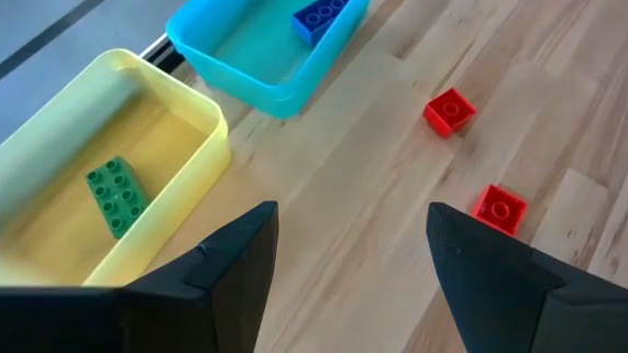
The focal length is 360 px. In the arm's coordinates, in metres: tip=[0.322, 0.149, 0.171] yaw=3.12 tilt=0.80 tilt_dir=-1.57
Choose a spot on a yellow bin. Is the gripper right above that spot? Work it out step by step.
Yellow bin: pixel (128, 112)
Going straight down, the gripper lands at: (346, 287)
Offset right in the image ≈ -0.199 m
Offset up in the image ≈ 0.153 m
Image right, in the arm's axes = (cos(yaw), sin(yaw)) = (cos(3.12), sin(3.12)) = (-1.000, 0.022)
Image up, in the arm's axes = (-sin(yaw), cos(yaw)) = (-0.022, -1.000)
Move = offset right × image right + offset up × image up = -0.199 × (-1.000, 0.022) + 0.153 × (-0.022, -1.000) = (0.196, -0.157) m
Goal = tip + move = (0.322, 0.149) + (0.196, -0.157) = (0.518, -0.008) m
Length of the move = √(0.196² + (-0.157)²) = 0.251 m
Lined up (within 0.02 m)? 0.251 ≥ 0.02, so no
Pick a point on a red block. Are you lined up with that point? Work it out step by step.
Red block: pixel (450, 111)
Going straight down, the gripper lands at: (346, 287)
Offset right in the image ≈ 0.096 m
Offset up in the image ≈ 0.146 m
Image right, in the arm's axes = (cos(yaw), sin(yaw)) = (cos(3.12), sin(3.12)) = (-1.000, 0.022)
Image up, in the arm's axes = (-sin(yaw), cos(yaw)) = (-0.022, -1.000)
Move = offset right × image right + offset up × image up = 0.096 × (-1.000, 0.022) + 0.146 × (-0.022, -1.000) = (-0.099, -0.144) m
Goal = tip + move = (0.322, 0.149) + (-0.099, -0.144) = (0.223, 0.005) m
Length of the move = √((-0.099)² + (-0.144)²) = 0.175 m
Lined up (within 0.02 m)? 0.175 ≥ 0.02, so no
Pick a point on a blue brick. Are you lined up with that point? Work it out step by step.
Blue brick: pixel (314, 19)
Going straight down, the gripper lands at: (346, 287)
Offset right in the image ≈ -0.026 m
Offset up in the image ≈ 0.247 m
Image right, in the arm's axes = (cos(yaw), sin(yaw)) = (cos(3.12), sin(3.12)) = (-1.000, 0.022)
Image up, in the arm's axes = (-sin(yaw), cos(yaw)) = (-0.022, -1.000)
Move = offset right × image right + offset up × image up = -0.026 × (-1.000, 0.022) + 0.247 × (-0.022, -1.000) = (0.021, -0.248) m
Goal = tip + move = (0.322, 0.149) + (0.021, -0.248) = (0.343, -0.099) m
Length of the move = √(0.021² + (-0.248)²) = 0.249 m
Lined up (within 0.02 m)? 0.249 ≥ 0.02, so no
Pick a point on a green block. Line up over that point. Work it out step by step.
Green block: pixel (116, 188)
Going straight down, the gripper lands at: (346, 287)
Offset right in the image ≈ -0.186 m
Offset up in the image ≈ 0.074 m
Image right, in the arm's axes = (cos(yaw), sin(yaw)) = (cos(3.12), sin(3.12)) = (-1.000, 0.022)
Image up, in the arm's axes = (-sin(yaw), cos(yaw)) = (-0.022, -1.000)
Move = offset right × image right + offset up × image up = -0.186 × (-1.000, 0.022) + 0.074 × (-0.022, -1.000) = (0.184, -0.078) m
Goal = tip + move = (0.322, 0.149) + (0.184, -0.078) = (0.506, 0.071) m
Length of the move = √(0.184² + (-0.078)²) = 0.200 m
Already lined up (within 0.02 m)? 0.200 ≥ 0.02, so no
